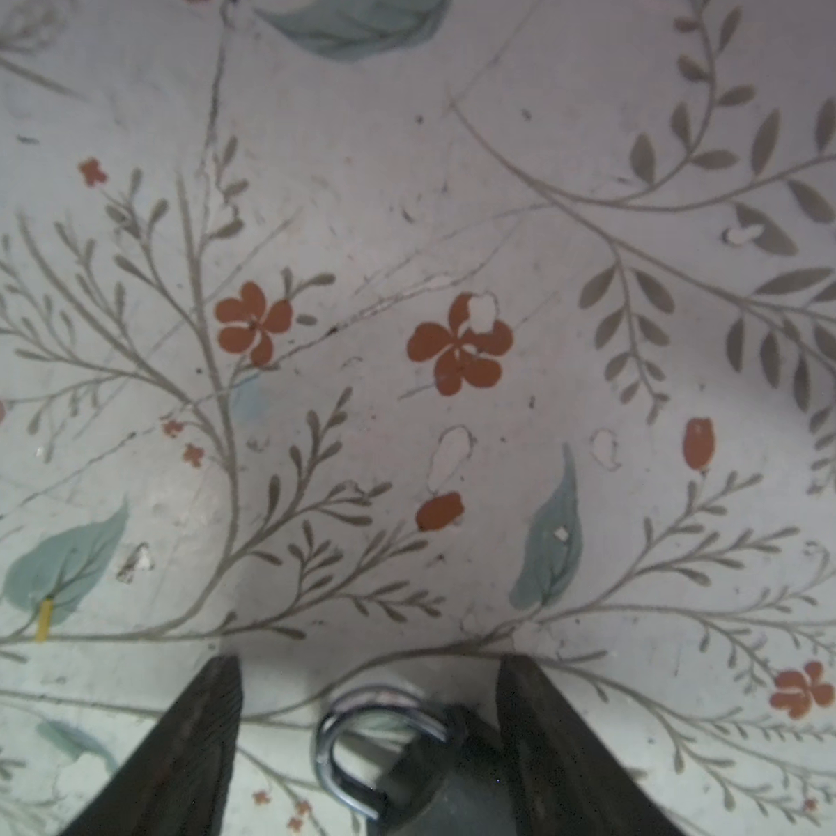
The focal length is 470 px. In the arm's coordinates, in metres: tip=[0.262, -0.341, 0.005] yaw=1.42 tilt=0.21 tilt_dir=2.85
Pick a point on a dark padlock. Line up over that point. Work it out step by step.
Dark padlock: at (444, 793)
Where the gripper would land: (366, 671)
Offset right in the image ~ 0.015 m
Offset up in the image ~ -0.019 m
Image right, in the arm's axes = (cos(yaw), sin(yaw)) = (cos(1.42), sin(1.42)) = (0.150, 0.989)
Image up, in the arm's axes = (-sin(yaw), cos(yaw)) = (-0.989, 0.150)
Move = offset right * image right + offset up * image up = 0.015 * (0.150, 0.989) + (-0.019) * (-0.989, 0.150) = (0.021, 0.012) m
Target = tip + move = (0.262, -0.341) + (0.021, 0.012) = (0.283, -0.329) m
Distance to move = sqrt(0.021**2 + 0.012**2) = 0.024 m
Lined up already (within 0.02 m)? 0.024 >= 0.02, so no
